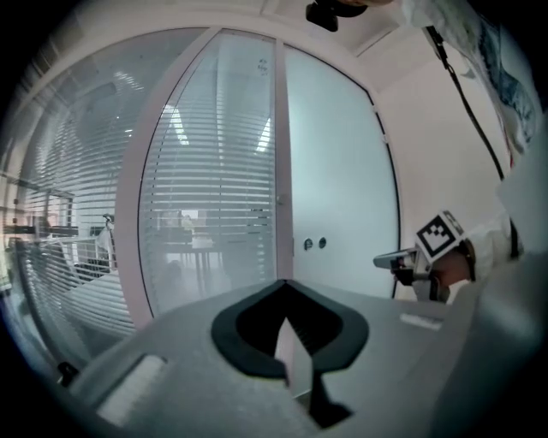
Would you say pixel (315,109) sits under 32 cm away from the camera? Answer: No.
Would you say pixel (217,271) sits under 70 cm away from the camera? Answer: Yes.
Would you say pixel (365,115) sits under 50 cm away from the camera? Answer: No.
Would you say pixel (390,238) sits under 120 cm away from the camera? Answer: Yes.
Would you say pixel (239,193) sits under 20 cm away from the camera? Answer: No.
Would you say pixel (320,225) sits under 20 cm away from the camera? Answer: No.
